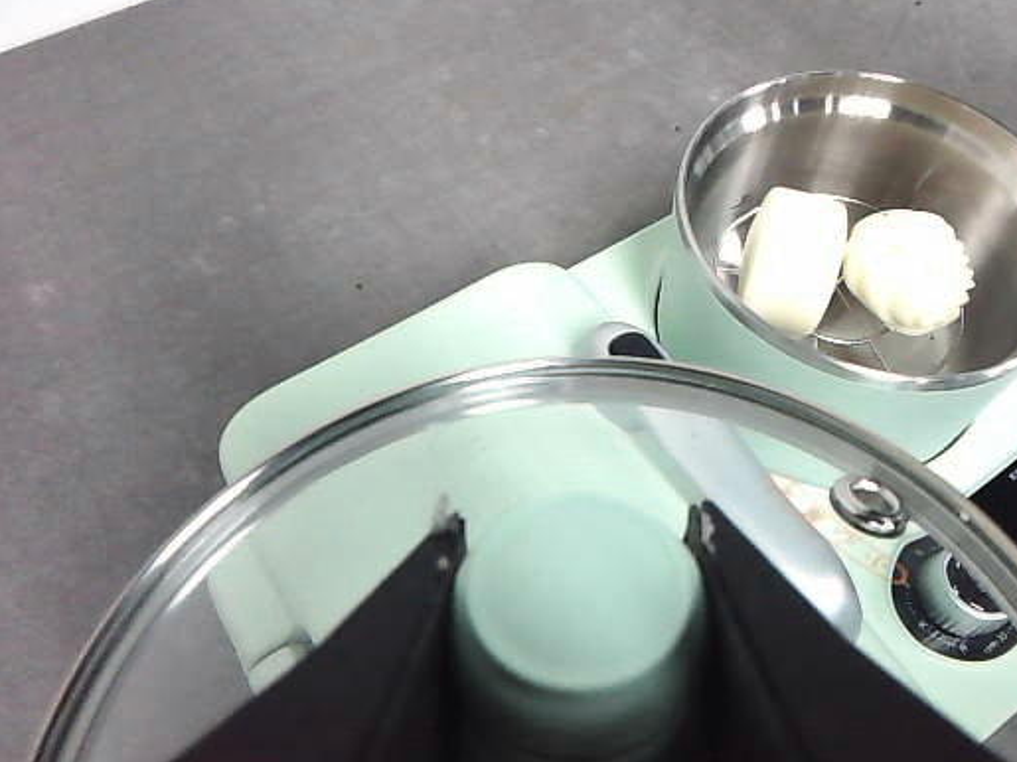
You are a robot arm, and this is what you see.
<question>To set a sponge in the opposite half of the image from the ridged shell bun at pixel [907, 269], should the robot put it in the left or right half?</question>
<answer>left</answer>
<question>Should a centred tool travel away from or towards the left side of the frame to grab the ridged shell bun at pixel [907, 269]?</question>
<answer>away from</answer>
